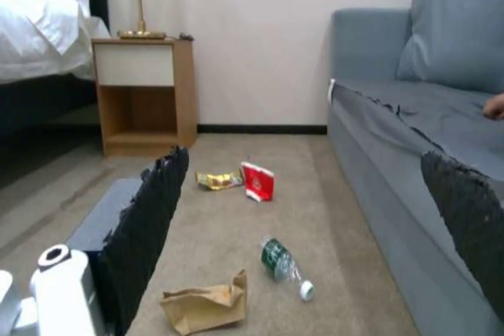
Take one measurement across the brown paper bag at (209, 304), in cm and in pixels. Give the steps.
Actual size ≈ 16.8 cm
Endpoints: (167, 316), (246, 294)
Size in pixels = √((246 - 167)² + (316 - 294)²) = 82 px
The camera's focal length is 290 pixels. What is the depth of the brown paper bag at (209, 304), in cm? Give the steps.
Distance from the camera = focal length × actual size / size in pixels = 290 × 16.8 / 82 = 59.4 cm
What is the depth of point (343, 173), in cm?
122.9
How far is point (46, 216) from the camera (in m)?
0.969
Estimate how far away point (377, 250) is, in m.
0.860
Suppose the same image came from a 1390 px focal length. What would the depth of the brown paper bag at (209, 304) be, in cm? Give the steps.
Distance from the camera = focal length × actual size / size in pixels = 1390 × 16.8 / 82 = 284.8 cm
